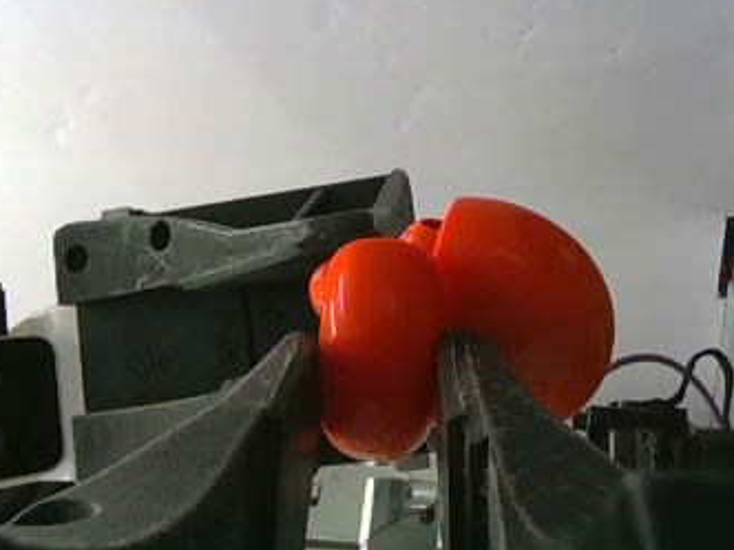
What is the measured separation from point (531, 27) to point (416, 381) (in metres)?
0.70

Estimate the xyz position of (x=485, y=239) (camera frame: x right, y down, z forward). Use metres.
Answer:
(0.020, -0.006, 0.145)

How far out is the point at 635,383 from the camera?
959 mm

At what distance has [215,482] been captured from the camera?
3.21 inches

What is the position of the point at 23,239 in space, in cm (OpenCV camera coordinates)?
(-40.6, -4.3, 105.8)

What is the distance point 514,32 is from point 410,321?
699 millimetres

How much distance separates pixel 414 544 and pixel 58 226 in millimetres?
622

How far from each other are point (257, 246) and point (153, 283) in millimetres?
51

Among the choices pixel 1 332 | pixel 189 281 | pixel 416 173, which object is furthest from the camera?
pixel 416 173

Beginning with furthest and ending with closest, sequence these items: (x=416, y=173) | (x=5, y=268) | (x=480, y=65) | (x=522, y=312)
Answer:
(x=5, y=268) → (x=416, y=173) → (x=480, y=65) → (x=522, y=312)

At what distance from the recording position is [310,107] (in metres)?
0.87

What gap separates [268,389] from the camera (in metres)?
0.11

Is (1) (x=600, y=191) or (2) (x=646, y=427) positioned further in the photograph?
(1) (x=600, y=191)

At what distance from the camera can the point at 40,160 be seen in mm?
987

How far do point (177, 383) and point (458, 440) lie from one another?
0.16 meters

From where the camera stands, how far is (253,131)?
904 millimetres

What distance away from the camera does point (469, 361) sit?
122 millimetres

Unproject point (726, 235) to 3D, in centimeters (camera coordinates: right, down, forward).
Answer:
(35.8, -3.9, 84.0)

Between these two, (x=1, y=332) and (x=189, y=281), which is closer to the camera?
(x=189, y=281)

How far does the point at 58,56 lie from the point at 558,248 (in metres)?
0.87

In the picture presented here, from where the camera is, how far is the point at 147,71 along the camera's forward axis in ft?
2.94

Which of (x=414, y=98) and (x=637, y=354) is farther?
(x=637, y=354)

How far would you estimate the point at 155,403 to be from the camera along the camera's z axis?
9.85 inches
